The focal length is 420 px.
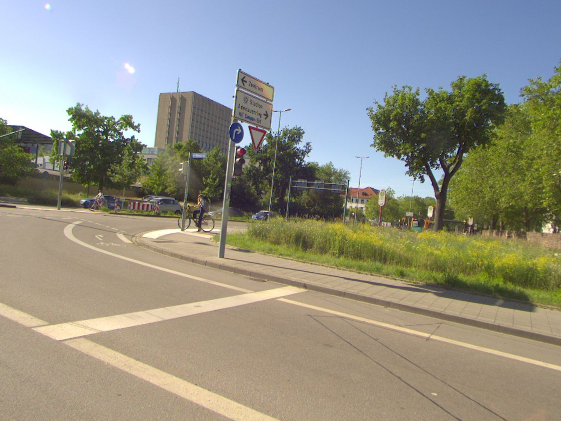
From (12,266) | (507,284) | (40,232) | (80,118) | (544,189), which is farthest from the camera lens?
(80,118)

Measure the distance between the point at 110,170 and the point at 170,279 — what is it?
134 feet

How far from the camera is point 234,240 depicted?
51.8ft

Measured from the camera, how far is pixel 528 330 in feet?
24.8

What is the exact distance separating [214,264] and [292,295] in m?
3.13

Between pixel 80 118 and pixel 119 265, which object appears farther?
pixel 80 118

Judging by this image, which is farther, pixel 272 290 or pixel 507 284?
pixel 507 284

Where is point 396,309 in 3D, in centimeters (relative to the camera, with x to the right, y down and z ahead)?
(237, 195, 855)

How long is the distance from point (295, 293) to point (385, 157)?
2170 centimetres

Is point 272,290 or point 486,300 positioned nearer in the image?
point 272,290

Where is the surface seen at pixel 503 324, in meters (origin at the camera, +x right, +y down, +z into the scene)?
(4.13, 2.04, 7.80)

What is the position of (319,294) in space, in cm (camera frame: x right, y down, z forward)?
(85, 177, 909)

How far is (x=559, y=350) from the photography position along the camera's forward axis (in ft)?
22.6

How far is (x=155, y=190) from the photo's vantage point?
6254 centimetres

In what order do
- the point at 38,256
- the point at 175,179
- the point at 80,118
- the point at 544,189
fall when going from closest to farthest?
the point at 38,256, the point at 544,189, the point at 80,118, the point at 175,179

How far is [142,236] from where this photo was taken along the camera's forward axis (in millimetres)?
16175

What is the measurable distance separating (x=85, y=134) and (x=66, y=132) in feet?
11.1

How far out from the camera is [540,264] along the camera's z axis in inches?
473

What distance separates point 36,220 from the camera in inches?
659

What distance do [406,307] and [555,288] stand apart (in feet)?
17.8

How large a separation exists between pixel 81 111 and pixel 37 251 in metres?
46.7

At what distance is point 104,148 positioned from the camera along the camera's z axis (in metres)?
50.2

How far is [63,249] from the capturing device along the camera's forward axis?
10.8m
